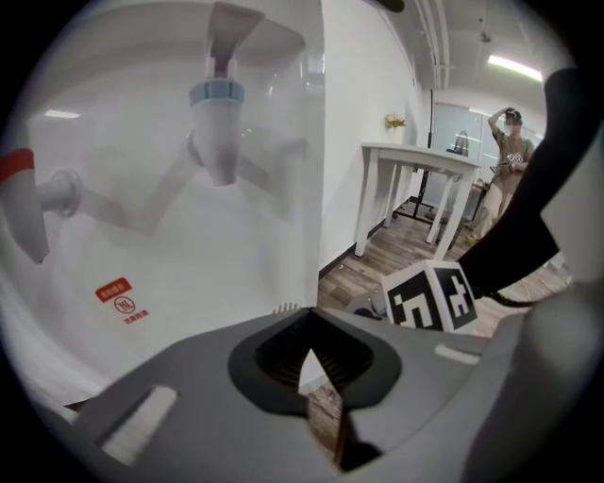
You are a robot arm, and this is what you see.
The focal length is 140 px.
Measured from the camera, is the spot at (183, 176) farther than the blue tap near (218, 122)? Yes
which of the spot at (423, 268) and the spot at (222, 286) does the camera see from farther away The spot at (222, 286)
Give the depth of the spot at (417, 278) relative to the camera. Around 94 millimetres
Depth reading at the spot at (393, 307)? Around 112 millimetres
what depth is the spot at (396, 306) at Around 109 millimetres
